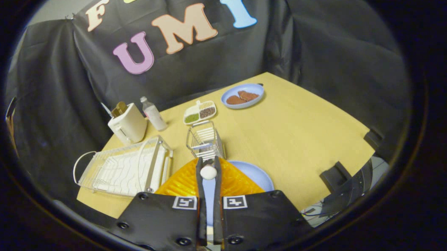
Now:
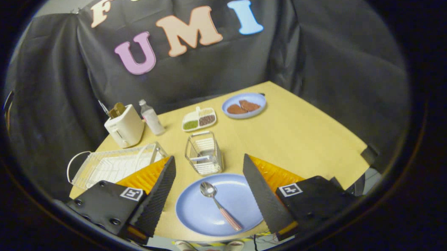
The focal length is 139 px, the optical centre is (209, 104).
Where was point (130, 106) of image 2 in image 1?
[132, 104]
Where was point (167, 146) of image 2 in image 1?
[170, 140]
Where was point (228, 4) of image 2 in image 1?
[221, 0]
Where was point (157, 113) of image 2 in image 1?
[158, 109]
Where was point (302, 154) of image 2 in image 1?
[303, 139]
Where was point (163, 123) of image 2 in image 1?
[165, 119]
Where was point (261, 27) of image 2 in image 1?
[254, 20]
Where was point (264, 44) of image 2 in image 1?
[259, 36]
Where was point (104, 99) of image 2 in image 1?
[106, 100]
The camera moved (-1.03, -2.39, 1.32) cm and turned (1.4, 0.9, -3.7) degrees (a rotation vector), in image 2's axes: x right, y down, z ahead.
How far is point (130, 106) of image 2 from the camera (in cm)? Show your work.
In image 1: (132, 104)
Lens distortion: too large to triangulate
Depth by eye ≈ 69.9 cm
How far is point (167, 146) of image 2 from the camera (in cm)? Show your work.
In image 1: (170, 140)
Lens distortion: too large to triangulate
Depth by eye ≈ 54.7 cm
